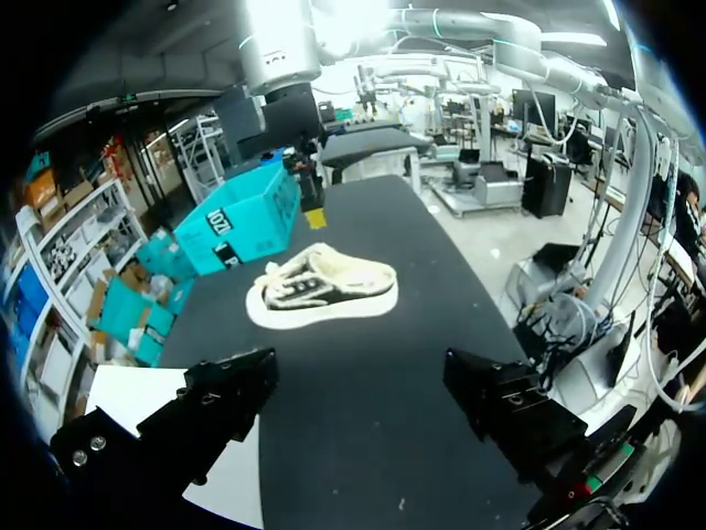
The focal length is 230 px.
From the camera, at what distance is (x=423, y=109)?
12.887 ft

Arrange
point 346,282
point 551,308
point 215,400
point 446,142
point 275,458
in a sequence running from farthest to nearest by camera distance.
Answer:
point 446,142 > point 551,308 > point 346,282 > point 275,458 > point 215,400

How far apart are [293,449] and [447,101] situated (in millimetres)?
4111

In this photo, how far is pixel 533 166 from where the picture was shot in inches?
59.28

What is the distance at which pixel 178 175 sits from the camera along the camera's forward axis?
2798mm

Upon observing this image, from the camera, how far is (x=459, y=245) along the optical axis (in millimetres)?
1578

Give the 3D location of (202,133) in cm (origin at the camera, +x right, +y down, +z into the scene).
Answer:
(-248.8, -218.5, 257.4)

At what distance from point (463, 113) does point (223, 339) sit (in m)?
3.90

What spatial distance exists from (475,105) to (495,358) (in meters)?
2.33

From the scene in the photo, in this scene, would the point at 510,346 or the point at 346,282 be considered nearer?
the point at 510,346

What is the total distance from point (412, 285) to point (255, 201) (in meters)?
0.37

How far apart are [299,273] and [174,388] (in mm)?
339

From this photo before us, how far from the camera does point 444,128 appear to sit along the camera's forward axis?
3173mm

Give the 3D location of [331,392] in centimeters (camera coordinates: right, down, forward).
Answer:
(-3.7, 15.8, 27.6)

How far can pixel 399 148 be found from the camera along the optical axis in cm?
130.6

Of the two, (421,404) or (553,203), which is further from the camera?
(553,203)

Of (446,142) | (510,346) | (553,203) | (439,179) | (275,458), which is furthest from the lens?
(446,142)

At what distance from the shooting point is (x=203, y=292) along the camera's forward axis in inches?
19.64

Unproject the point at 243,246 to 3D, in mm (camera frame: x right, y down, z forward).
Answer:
(-287, -61, 523)

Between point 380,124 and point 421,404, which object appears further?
point 380,124

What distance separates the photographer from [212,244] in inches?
19.78

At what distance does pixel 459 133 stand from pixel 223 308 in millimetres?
4160

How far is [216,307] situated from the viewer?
0.45m
